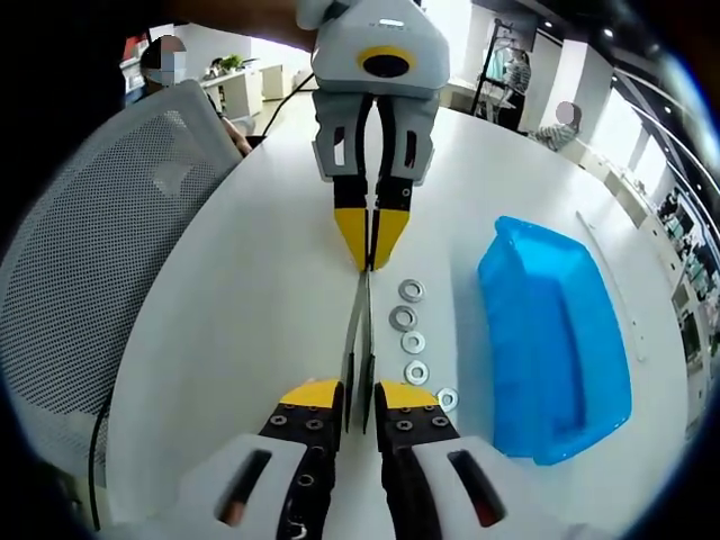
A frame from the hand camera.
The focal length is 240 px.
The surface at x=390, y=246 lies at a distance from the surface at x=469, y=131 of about 481 mm.
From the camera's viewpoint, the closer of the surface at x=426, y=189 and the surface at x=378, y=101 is the surface at x=378, y=101.
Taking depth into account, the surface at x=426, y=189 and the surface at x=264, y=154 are 225 mm apart.
